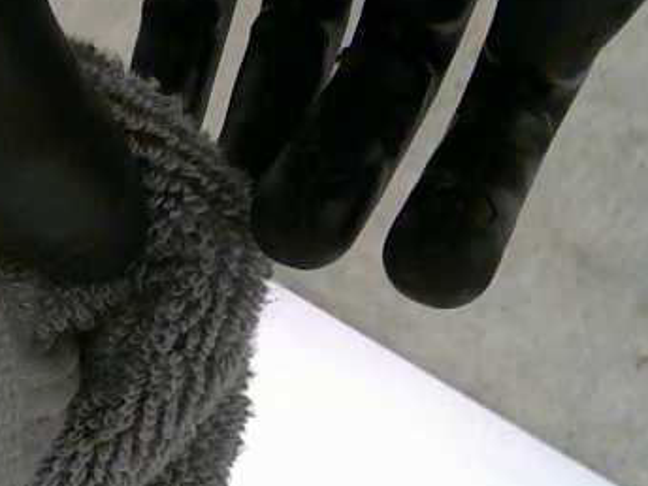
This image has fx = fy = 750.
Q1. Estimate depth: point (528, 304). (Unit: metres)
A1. 0.689 m

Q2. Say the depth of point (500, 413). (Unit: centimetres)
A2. 70.3 cm

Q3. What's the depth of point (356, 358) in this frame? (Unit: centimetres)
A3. 66.5 cm

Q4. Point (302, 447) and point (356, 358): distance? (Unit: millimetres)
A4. 198 mm

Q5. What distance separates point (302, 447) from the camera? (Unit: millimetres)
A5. 474 mm

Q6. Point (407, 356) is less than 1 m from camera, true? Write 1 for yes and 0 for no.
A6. 1

